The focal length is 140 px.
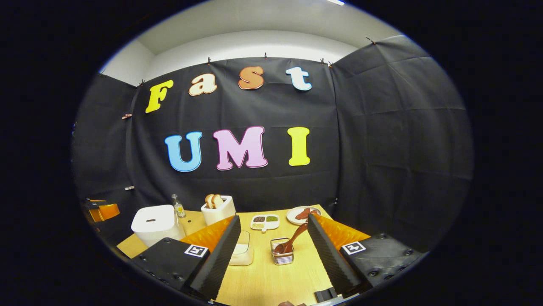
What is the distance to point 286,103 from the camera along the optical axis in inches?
37.75

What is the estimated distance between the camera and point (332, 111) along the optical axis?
1.014m

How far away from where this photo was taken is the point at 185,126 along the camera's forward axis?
804 mm

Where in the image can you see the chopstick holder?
(283,260)

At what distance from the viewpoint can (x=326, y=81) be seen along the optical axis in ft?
3.381

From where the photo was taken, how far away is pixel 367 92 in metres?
0.705

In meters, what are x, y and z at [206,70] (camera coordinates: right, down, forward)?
(-0.539, -0.794, 0.798)

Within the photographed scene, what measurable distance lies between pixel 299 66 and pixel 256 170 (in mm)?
1140

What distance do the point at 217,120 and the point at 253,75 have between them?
1.701 feet

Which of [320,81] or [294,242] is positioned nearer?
[294,242]

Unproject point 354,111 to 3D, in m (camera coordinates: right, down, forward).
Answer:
(0.635, -0.389, 0.858)

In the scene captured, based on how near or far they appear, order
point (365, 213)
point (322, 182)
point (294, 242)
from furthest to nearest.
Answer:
point (322, 182) > point (365, 213) > point (294, 242)

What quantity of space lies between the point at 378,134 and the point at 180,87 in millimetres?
1497

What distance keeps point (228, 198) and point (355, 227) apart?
0.981 metres

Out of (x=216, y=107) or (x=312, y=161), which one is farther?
(x=312, y=161)

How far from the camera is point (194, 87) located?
78.9 cm

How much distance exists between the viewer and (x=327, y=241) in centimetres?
7.8

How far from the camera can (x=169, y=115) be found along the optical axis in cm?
74.7
